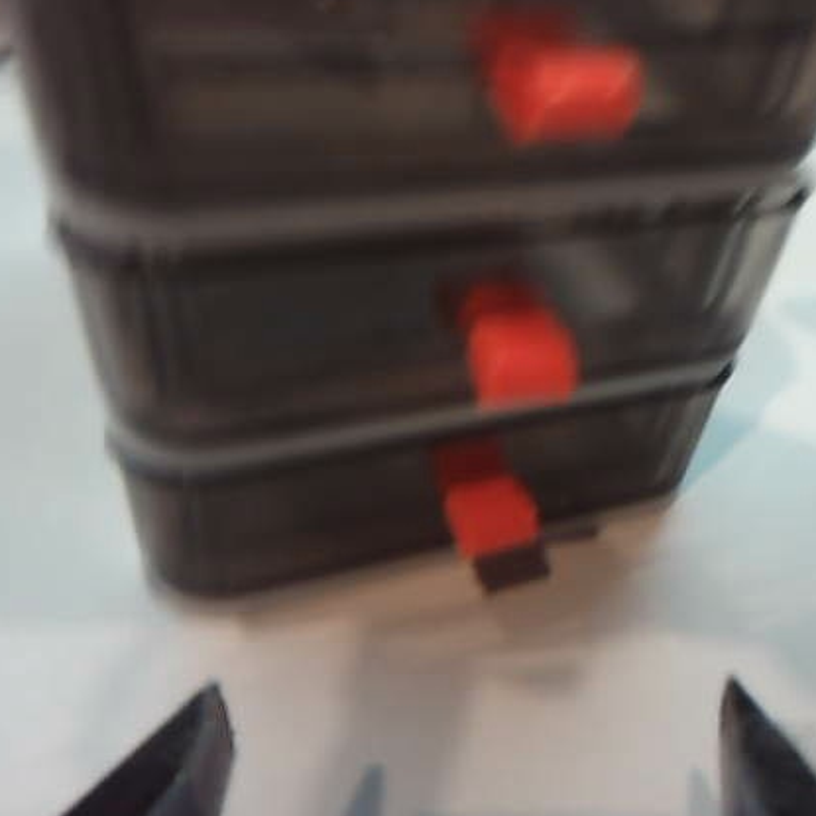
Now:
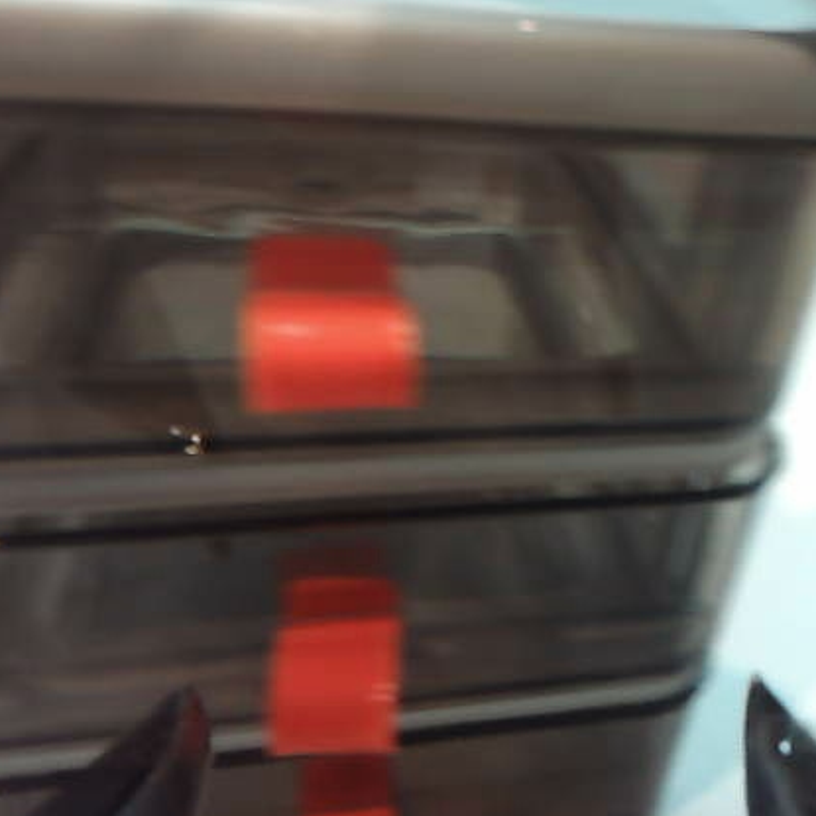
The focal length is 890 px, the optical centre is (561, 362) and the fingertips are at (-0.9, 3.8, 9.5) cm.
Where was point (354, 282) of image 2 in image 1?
[562, 41]
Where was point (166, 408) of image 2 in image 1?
[406, 149]
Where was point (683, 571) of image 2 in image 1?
[719, 281]
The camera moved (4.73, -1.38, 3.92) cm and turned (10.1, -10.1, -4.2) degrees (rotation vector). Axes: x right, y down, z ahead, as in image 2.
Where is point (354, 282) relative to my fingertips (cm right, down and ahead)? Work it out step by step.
Match in image 1: (562, 41)
Lens distortion: small
With the camera's turn undone = (562, 41) rotated by (-10.1, 10.1, 4.2) degrees = (735, 212)
Disparity in x = 735 - 354 = 381 px
Pixels from centre = 735 - 561 = 174 px
Depth = (focal length * move right - pixels from centre * move ahead) / disparity = (890 * 4.73 - 174 * 3.92) / 381 = (4209.7 - 682.08) / 381 = 3527.62 / 381 = 9.3 cm
Right of the camera = (x - centre x) * depth / focal length = (354 - 561) * 9.3 / 890 = -2.2 cm
Down from the camera = (y - centre y) * depth / focal length = (282 - 362) * 9.3 / 890 = -0.8 cm
Offset = (right, down, depth) - fingertips = (-2.2, -0.8, 9.3) - (-0.9, 3.8, 9.5) = (-1.3, -4.6, -0.2) cm
Between the fingers? no
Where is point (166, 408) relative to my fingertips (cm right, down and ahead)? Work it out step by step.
Match in image 1: (406, 149)
Lens distortion: small
With the camera's turn undone = (406, 149) rotated by (-10.1, 10.1, 4.2) degrees = (576, 307)
Disparity in x = 576 - 166 = 410 px
Pixels from centre = 576 - 561 = 15 px
Depth = (focal length * move right - pixels from centre * move ahead) / disparity = (890 * 4.73 - 15 * 3.92) / 410 = (4209.7 - 58.8) / 410 = 4150.9 / 410 = 10.1 cm
Right of the camera = (x - centre x) * depth / focal length = (166 - 561) * 10.1 / 890 = -4.5 cm
Down from the camera = (y - centre y) * depth / focal length = (408 - 362) * 10.1 / 890 = 0.5 cm
Offset = (right, down, depth) - fingertips = (-4.5, 0.5, 10.1) - (-0.9, 3.8, 9.5) = (-3.6, -3.3, 0.6) cm
Between the fingers? no
